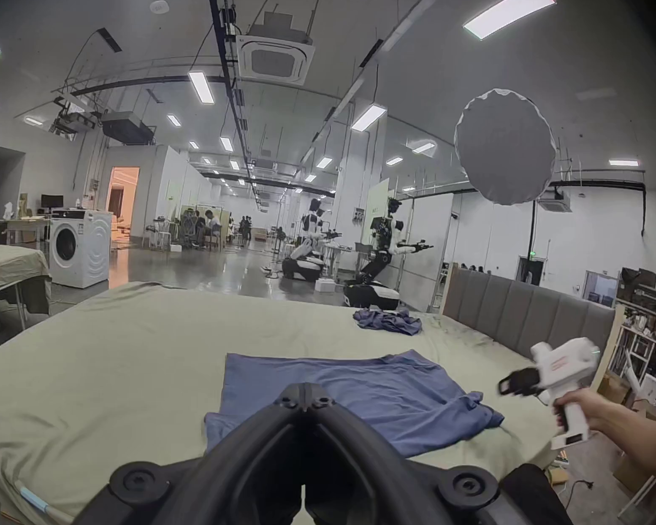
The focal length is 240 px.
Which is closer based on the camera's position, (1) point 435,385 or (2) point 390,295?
(1) point 435,385

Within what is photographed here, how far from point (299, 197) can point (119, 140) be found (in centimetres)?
601.9

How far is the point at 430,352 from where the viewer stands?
83.5 centimetres

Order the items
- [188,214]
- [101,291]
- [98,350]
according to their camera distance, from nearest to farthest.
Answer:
[98,350] < [101,291] < [188,214]

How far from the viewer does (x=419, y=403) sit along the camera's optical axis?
47.1cm

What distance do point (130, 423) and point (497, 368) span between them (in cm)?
112.0

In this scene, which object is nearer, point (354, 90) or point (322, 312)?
point (322, 312)

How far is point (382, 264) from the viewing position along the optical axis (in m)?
3.062

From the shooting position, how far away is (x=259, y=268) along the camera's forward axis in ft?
16.021

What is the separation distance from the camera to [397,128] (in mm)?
7011

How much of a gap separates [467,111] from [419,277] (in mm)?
2492

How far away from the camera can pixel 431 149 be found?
7.625 metres

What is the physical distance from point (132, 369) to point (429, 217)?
3.681 metres

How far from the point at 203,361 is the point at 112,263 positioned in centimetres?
440.4

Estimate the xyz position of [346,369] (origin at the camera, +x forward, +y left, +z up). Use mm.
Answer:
(603, -55, -286)

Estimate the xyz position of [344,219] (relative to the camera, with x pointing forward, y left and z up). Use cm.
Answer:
(657.3, -45.6, 119.8)

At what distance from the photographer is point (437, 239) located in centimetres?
311.6

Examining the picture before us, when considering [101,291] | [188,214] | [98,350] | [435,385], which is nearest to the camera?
[98,350]

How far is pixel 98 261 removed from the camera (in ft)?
6.008

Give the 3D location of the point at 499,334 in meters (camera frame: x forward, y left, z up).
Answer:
(1.066, -0.948, -0.369)

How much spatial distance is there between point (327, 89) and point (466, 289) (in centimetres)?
652.5

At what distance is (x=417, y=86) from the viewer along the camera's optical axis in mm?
4532

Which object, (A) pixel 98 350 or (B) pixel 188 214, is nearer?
(A) pixel 98 350
